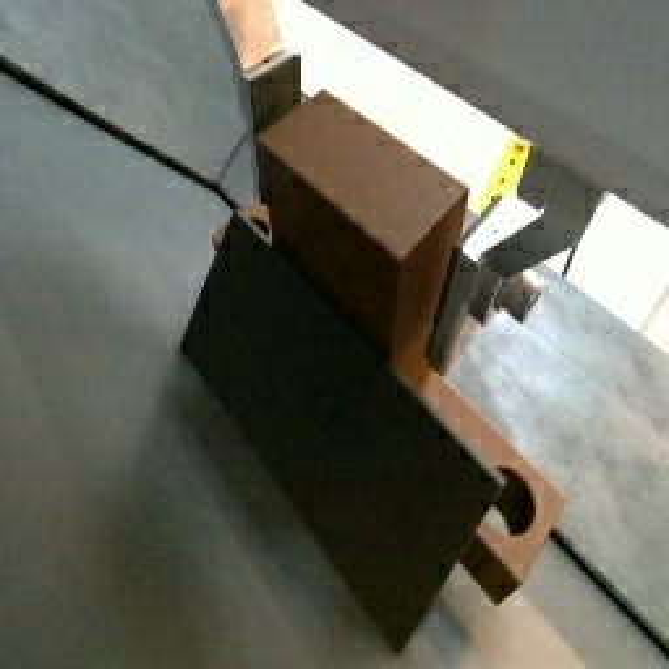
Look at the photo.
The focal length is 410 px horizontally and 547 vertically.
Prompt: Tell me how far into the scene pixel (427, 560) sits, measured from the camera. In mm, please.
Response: Around 116 millimetres.

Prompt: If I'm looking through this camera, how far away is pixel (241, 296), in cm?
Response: 15.5 centimetres.

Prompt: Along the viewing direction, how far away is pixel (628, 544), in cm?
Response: 29.2 centimetres from the camera.

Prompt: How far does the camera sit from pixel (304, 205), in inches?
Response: Approximately 4.9 inches.

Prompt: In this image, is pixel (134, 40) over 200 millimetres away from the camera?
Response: yes

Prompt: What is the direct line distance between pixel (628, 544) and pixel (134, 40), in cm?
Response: ~53.6 centimetres

